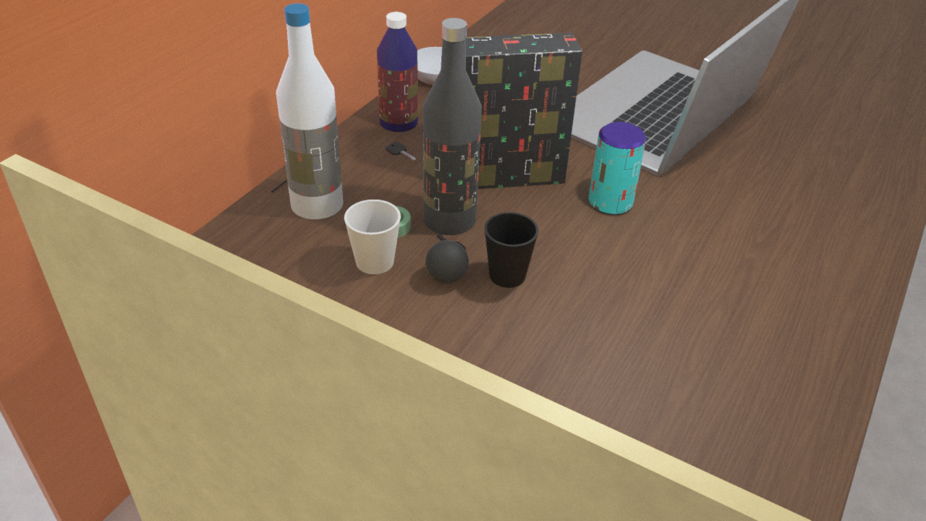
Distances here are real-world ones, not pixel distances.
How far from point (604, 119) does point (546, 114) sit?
0.791 feet

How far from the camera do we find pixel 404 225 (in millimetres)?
1186

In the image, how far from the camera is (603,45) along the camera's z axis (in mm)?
1646

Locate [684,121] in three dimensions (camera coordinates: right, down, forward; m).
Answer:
(0.324, -0.202, 1.243)

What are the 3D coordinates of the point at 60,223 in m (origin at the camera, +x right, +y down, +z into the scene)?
(-0.426, -0.039, 0.901)

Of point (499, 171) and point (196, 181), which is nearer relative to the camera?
point (499, 171)

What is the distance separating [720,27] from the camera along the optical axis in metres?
1.723

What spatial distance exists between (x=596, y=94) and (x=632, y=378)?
640mm

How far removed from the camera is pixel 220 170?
5.386ft

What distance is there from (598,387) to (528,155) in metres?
0.404

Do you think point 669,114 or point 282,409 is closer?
point 282,409

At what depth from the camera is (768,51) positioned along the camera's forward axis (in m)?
1.418

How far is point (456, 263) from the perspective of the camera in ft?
3.570

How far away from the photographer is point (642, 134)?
1.187 metres

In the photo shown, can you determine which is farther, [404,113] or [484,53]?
[404,113]

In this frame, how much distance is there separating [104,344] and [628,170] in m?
0.720

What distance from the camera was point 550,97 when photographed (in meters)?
1.195
